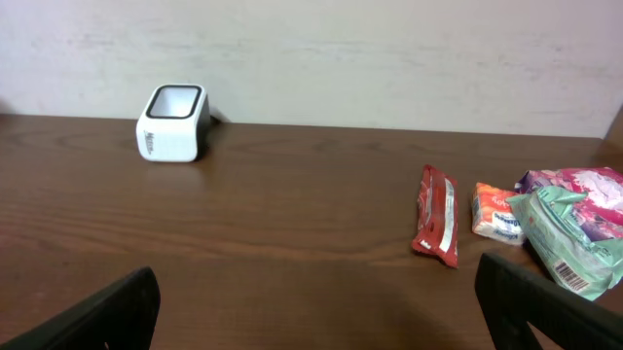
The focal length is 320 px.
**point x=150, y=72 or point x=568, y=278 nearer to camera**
point x=568, y=278

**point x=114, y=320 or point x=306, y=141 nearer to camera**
point x=114, y=320

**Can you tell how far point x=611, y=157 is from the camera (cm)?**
roughly 54.2 centimetres

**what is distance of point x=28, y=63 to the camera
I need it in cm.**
roughly 57.3 centimetres

